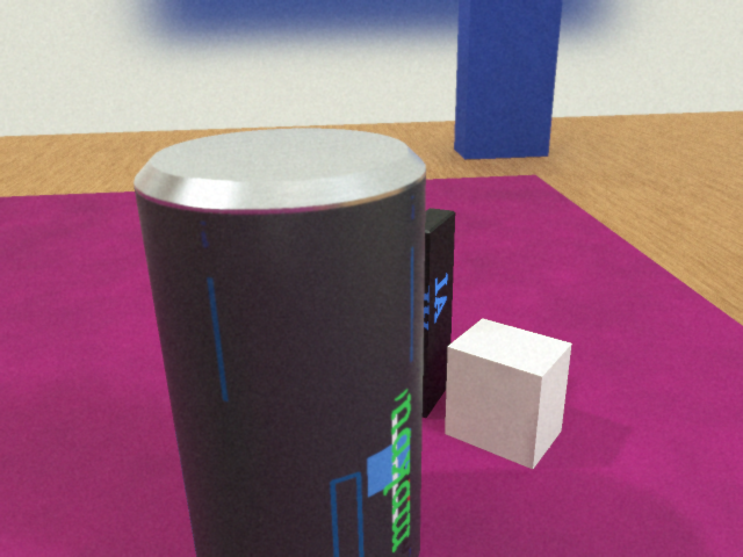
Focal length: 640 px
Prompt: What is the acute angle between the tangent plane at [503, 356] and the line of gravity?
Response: about 89°

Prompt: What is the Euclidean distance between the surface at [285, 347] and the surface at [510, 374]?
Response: about 11 centimeters

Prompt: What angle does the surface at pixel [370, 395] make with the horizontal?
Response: about 90°

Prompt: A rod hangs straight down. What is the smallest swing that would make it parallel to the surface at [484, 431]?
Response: about 0°

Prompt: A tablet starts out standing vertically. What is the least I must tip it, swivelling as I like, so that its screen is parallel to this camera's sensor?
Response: about 23°

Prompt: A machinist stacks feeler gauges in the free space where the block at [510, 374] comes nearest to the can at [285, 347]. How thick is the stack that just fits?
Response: about 4 centimeters

